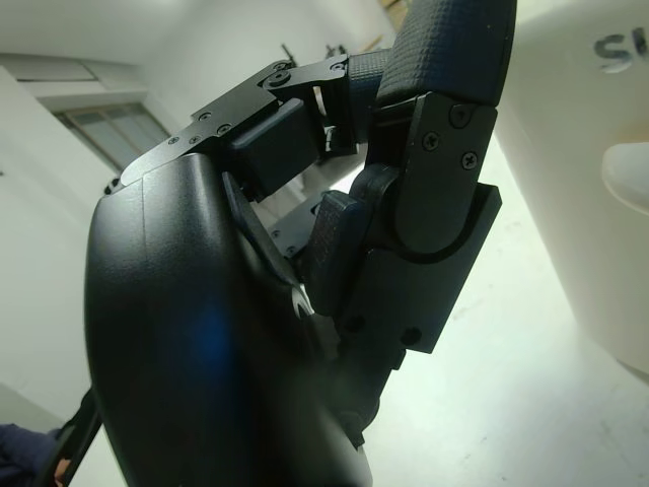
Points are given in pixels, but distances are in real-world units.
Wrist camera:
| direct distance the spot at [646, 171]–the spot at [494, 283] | 17.8 centimetres |
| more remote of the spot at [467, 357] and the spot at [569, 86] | The spot at [467, 357] |
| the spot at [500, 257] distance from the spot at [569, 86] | 18.9 centimetres |
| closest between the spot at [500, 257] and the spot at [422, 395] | The spot at [422, 395] |
